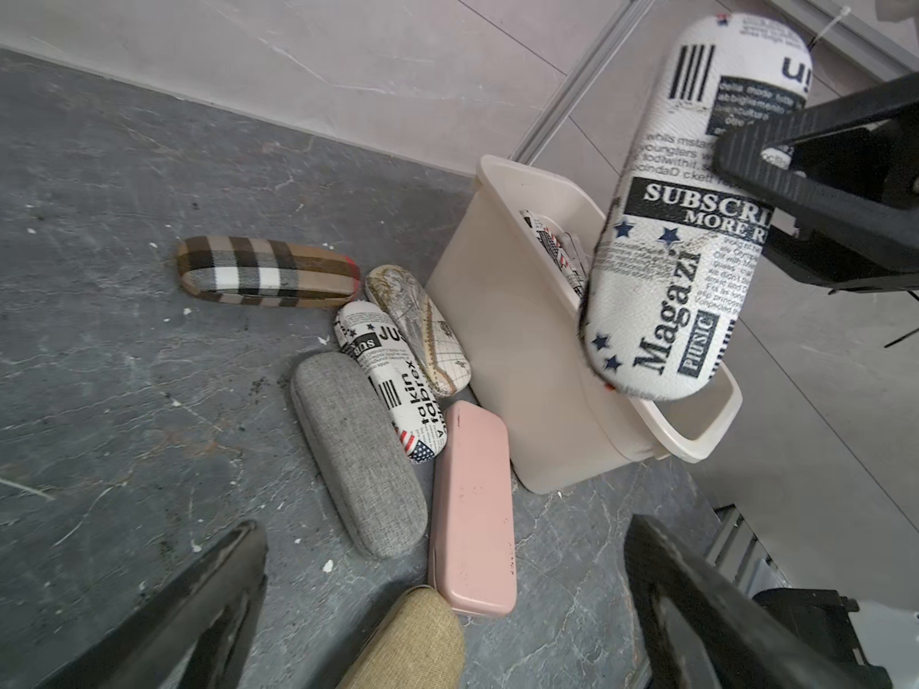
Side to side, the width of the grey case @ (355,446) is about 62 mm.
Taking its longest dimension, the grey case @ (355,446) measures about 159 mm.
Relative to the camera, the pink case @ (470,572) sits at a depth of 293 mm.
